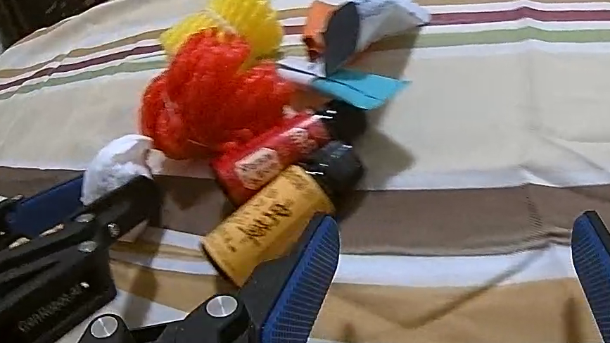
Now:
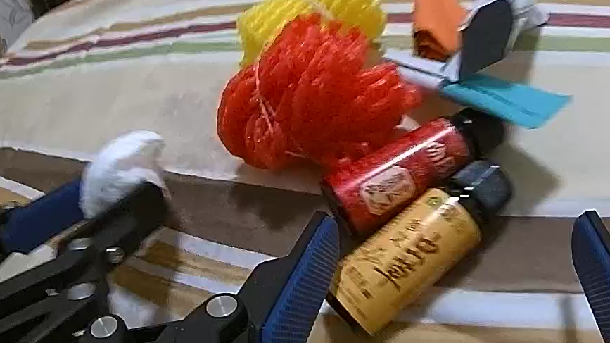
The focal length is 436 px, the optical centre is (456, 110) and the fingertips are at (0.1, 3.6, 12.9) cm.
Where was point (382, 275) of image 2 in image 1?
[245, 233]
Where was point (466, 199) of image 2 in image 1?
[321, 175]
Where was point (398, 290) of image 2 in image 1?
[258, 246]
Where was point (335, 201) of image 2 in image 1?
[218, 179]
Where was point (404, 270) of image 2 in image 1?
[262, 229]
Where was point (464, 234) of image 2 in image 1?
[313, 200]
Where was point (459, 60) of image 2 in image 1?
[323, 59]
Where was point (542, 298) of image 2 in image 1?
[386, 259]
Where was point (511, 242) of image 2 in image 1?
[365, 212]
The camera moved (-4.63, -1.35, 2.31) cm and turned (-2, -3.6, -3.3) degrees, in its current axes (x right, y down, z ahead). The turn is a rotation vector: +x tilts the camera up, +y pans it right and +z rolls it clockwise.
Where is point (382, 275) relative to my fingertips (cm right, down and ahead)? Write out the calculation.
Match in image 1: (245, 233)
Lens distortion: too large to triangulate
Depth by eye ~ 11.8 cm
Right of the camera ~ -2.1 cm
Down from the camera ~ 4.7 cm
Offset = (right, down, depth) - fingertips = (-2.1, 4.7, 11.8) - (0.1, 3.6, 12.9) = (-2.2, 1.1, -1.1) cm
Between the fingers? maybe
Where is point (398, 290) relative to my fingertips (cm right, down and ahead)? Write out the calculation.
Match in image 1: (258, 246)
Lens distortion: too large to triangulate
Depth by eye ~ 11.9 cm
Right of the camera ~ -1.7 cm
Down from the camera ~ 5.3 cm
Offset = (right, down, depth) - fingertips = (-1.7, 5.3, 11.9) - (0.1, 3.6, 12.9) = (-1.8, 1.7, -1.0) cm
Between the fingers? maybe
